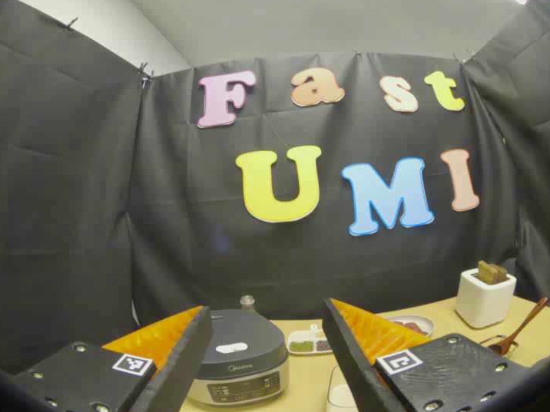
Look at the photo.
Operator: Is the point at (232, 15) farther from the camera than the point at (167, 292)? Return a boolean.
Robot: True
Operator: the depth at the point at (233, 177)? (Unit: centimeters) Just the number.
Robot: 102.7
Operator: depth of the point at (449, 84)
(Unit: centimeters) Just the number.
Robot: 98.2
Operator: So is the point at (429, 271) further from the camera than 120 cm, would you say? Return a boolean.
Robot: False
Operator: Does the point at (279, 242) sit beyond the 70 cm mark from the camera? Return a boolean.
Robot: True
